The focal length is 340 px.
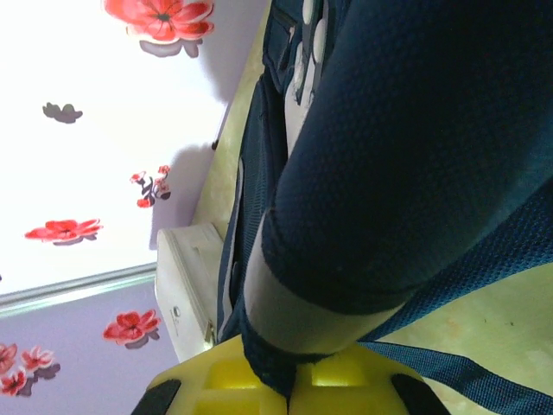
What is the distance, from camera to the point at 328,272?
5.8 cm

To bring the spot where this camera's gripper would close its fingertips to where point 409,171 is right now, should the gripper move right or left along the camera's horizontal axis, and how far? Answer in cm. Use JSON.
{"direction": "right", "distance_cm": 1.8}

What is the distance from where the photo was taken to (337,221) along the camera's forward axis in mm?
56

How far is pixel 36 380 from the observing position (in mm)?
634

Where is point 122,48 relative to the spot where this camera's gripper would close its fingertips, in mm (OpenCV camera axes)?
(-183, -221, 294)

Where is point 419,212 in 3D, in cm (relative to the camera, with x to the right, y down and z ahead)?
(2.2, 0.1, 5.4)

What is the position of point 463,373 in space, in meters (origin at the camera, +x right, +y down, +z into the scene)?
(0.108, 0.097, 0.194)

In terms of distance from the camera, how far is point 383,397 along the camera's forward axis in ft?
0.186

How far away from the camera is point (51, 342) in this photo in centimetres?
67.8

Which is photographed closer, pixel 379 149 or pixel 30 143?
pixel 379 149

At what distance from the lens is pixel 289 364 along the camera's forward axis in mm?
64

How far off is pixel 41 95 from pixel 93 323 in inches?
20.66

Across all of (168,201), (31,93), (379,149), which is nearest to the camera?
(379,149)

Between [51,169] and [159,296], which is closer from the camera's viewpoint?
[51,169]

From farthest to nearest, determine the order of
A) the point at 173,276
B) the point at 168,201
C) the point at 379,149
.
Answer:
the point at 168,201 → the point at 173,276 → the point at 379,149

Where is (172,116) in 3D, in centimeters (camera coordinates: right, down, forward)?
(-15.6, -13.5, 49.3)

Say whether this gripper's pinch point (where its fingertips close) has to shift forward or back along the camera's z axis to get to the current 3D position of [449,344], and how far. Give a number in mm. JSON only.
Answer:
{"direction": "forward", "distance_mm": 164}

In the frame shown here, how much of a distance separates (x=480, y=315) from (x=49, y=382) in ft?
2.478

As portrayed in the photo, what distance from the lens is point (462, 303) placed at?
0.244m

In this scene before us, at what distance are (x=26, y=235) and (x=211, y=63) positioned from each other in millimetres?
432

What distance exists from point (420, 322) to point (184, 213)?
53.6 centimetres

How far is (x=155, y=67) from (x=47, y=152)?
194 millimetres

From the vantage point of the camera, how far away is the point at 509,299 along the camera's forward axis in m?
0.216

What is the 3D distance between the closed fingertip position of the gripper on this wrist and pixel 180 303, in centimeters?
49.3

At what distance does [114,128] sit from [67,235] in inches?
10.44

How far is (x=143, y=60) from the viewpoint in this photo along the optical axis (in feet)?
1.339

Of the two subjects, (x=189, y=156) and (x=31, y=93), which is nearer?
(x=31, y=93)
